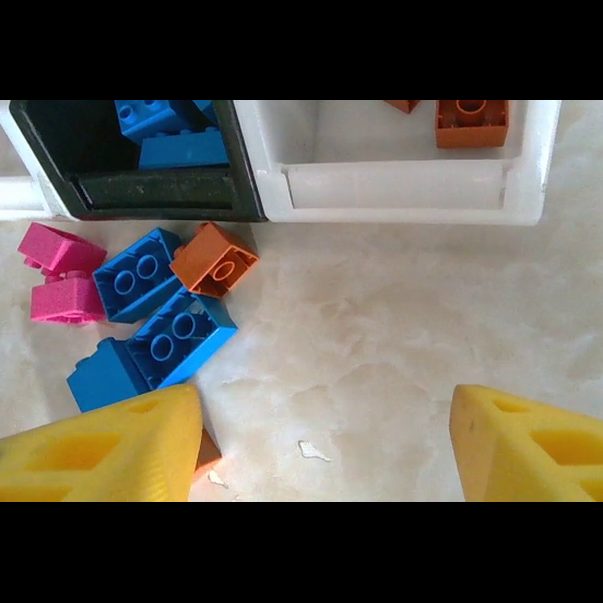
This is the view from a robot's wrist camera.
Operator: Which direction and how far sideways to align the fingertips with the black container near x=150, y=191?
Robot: Left: 8.9 cm
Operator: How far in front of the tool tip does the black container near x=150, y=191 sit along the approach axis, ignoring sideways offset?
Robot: 14.2 cm
